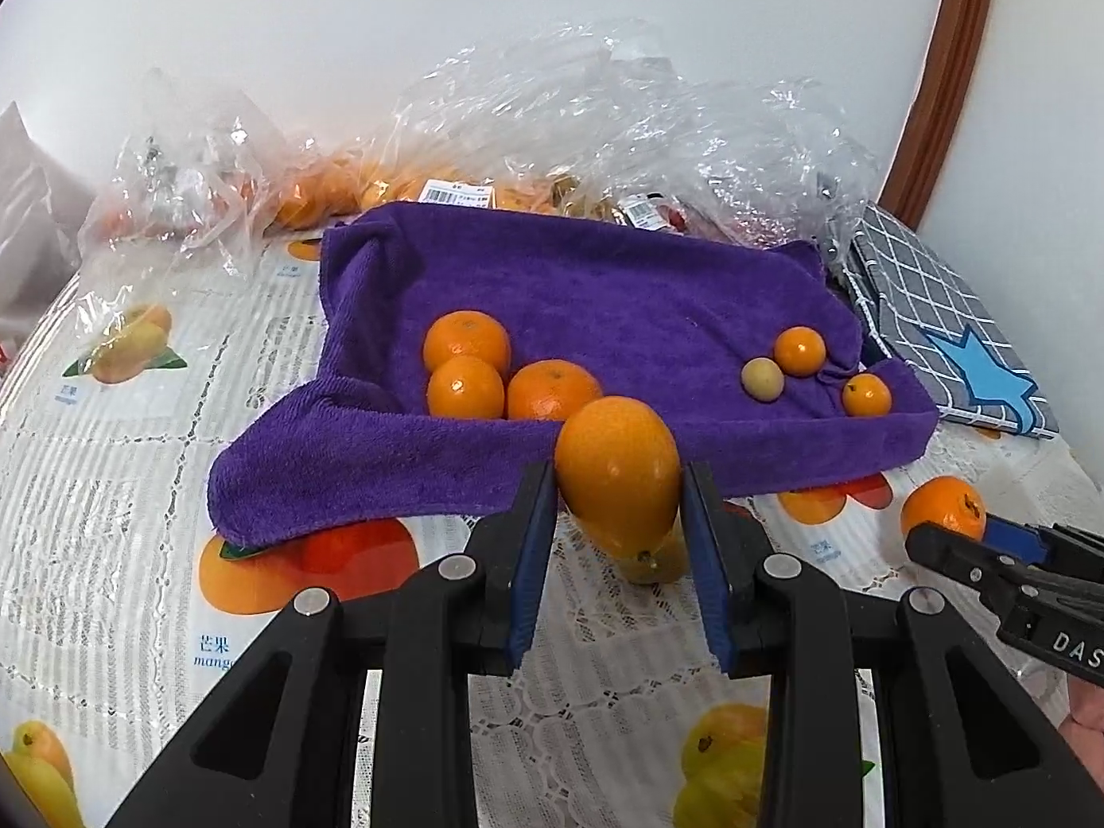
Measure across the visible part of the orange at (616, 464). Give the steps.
True size ~ 4.1 cm
Edge pixels: (595, 400), (646, 552)
Size in the image = sqrt((646 - 595)**2 + (552 - 400)**2) = 160 px
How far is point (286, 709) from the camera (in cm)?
4.1
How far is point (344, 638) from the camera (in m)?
0.062
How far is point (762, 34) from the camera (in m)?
0.469
